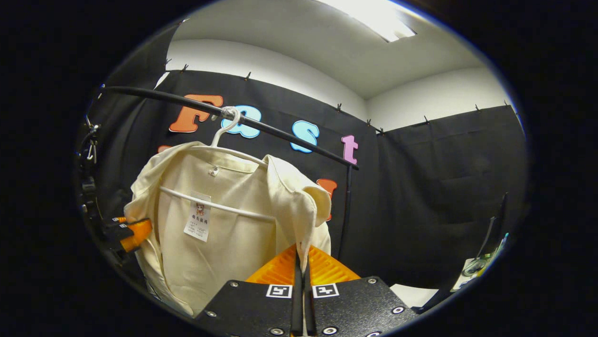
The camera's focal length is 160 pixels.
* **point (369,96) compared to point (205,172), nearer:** Point (205,172).
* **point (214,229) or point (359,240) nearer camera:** Point (214,229).
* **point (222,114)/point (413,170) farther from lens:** Point (413,170).
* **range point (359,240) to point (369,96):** 265.3 cm.
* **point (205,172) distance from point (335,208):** 95.2 cm.
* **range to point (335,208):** 102.6 cm.
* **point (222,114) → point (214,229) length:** 23.2 cm.
